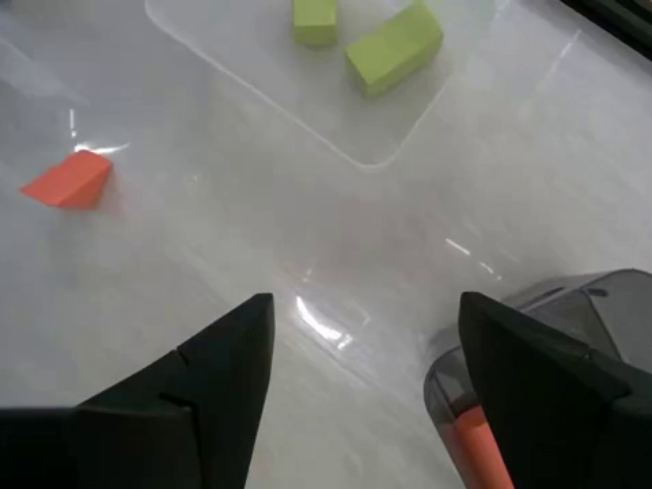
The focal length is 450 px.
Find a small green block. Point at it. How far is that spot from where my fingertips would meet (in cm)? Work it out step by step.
Where the fingertips would meet: pixel (378, 318), depth ~ 10.9 cm
Small green block: pixel (315, 31), depth ~ 30.3 cm
Forward = object depth - fingertip depth = 30.3 - 10.9 = 19.4 cm
Right of the fingertips ~ -2.4 cm
Down from the fingertips ~ -16.3 cm
Total distance = sqrt(forward**2 + right**2 + down**2) = sqrt(19.4**2 + (-2.4)**2 + (-16.3)**2) = 25.5 cm
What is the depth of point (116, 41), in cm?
34.1
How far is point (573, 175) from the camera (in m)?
0.306
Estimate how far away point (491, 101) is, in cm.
31.2
